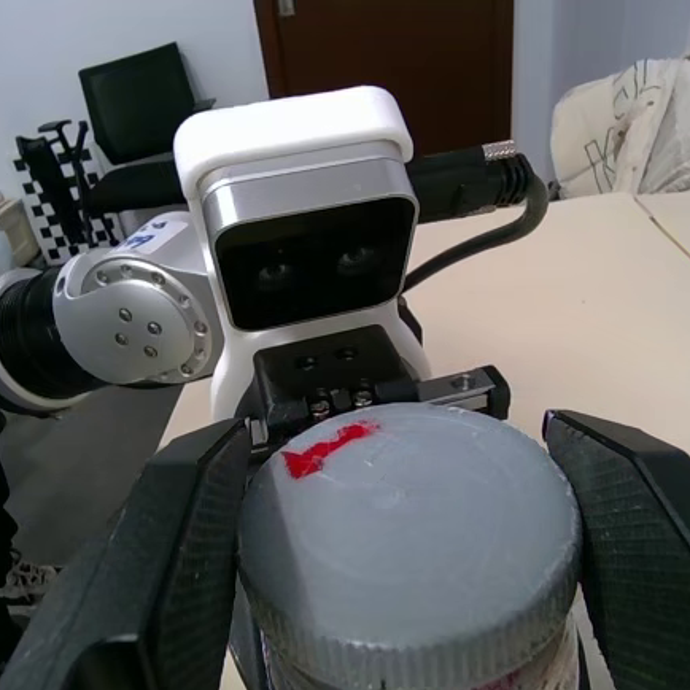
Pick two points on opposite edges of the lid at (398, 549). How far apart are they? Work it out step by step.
True size ≈ 4.4 cm
Edge pixels: (242, 549), (579, 549)
Apparent size = 579 − 242 = 337 px
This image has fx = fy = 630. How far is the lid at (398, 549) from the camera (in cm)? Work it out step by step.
Distance = focal length × true size ÷ apparent size = 630 × 4.4 ÷ 337 = 8.2 cm
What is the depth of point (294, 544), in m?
0.084
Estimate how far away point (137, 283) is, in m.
0.227
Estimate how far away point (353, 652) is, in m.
0.072
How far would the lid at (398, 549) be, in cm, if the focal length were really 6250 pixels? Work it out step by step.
Distance = focal length × true size ÷ apparent size = 6250 × 4.4 ÷ 337 = 81.6 cm
